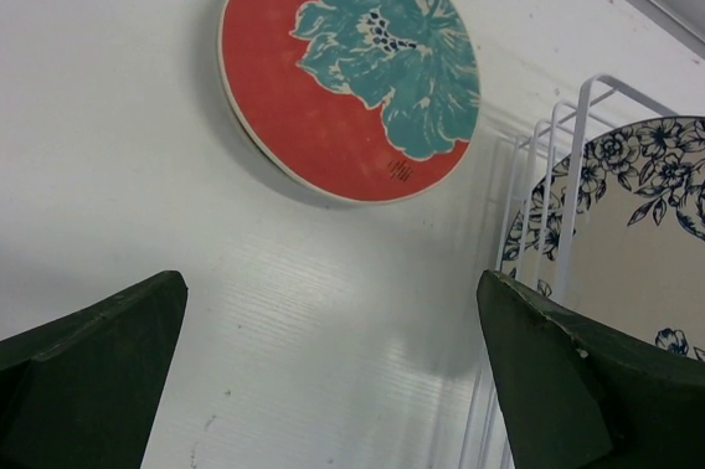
Which way should I slide the picture under the crop box to centre the rack @ <582, 119>, left or right? Left
To hide the part of the rack @ <582, 119>, which half of the photo should you cover, the left or right? Right
